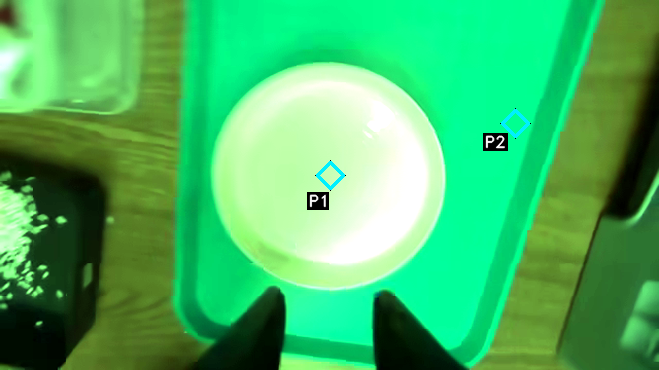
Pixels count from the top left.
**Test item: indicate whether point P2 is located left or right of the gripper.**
Right.

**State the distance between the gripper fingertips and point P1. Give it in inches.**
About 7.8 inches.

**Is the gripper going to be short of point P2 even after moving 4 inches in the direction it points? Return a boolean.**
True

